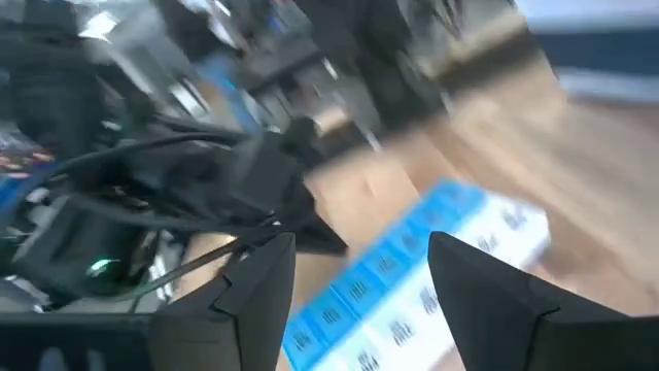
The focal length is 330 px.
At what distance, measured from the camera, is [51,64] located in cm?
20.5

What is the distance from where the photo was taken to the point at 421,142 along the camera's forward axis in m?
0.412

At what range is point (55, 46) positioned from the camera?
208 millimetres

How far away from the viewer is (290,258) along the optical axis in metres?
0.094

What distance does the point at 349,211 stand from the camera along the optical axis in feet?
1.249

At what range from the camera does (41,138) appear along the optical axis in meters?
0.197

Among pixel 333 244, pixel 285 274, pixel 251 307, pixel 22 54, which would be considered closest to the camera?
pixel 251 307

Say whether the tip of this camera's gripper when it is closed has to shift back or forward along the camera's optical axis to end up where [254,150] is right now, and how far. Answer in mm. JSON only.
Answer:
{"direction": "forward", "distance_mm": 118}

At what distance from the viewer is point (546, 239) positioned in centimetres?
23.8

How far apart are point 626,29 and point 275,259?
296 mm

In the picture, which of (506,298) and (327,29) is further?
(327,29)

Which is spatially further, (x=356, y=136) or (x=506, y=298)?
(x=356, y=136)

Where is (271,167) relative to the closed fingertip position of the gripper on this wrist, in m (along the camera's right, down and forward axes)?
(-0.053, -0.032, 0.123)

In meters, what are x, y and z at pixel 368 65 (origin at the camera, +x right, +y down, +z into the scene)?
(0.045, -0.152, 0.417)

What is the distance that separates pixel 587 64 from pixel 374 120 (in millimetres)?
234

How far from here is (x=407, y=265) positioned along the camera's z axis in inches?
9.28

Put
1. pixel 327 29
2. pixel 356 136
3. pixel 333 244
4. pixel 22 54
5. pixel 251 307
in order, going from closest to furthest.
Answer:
pixel 251 307
pixel 22 54
pixel 333 244
pixel 327 29
pixel 356 136

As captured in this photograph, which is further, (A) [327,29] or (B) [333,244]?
(A) [327,29]

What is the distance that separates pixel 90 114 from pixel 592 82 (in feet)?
1.333

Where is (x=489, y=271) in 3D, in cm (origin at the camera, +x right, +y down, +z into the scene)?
(3.6, 1.9, 7.6)

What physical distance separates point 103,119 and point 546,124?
0.379 meters

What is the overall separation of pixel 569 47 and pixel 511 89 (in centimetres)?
11.8

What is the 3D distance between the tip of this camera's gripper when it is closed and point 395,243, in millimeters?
154

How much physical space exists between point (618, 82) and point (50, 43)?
42.4cm

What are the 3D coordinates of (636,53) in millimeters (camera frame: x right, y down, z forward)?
(224, -99, 244)

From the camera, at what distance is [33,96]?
0.196 m

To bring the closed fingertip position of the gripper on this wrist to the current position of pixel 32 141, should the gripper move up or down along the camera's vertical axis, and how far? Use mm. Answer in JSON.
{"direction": "up", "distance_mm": 45}
